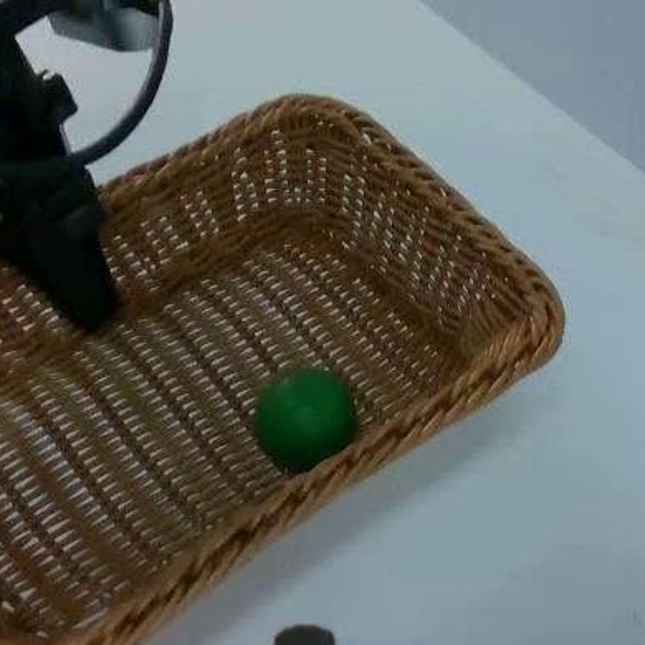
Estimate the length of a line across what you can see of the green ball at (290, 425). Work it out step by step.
Actual span ≈ 5.4 cm
Opposite edges: (259, 444), (348, 391)
Apparent span = √((348 - 259)² + (444 - 391)²) = 104 px
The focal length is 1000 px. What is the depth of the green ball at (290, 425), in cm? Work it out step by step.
Distance from the camera = focal length × actual span / apparent span = 1000 × 5.4 / 104 = 51.9 cm
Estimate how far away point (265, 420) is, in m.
0.514
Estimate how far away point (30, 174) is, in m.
0.412
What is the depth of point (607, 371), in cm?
64.4
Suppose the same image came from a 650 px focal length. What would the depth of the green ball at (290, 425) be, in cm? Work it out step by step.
Distance from the camera = focal length × actual span / apparent span = 650 × 5.4 / 104 = 33.8 cm
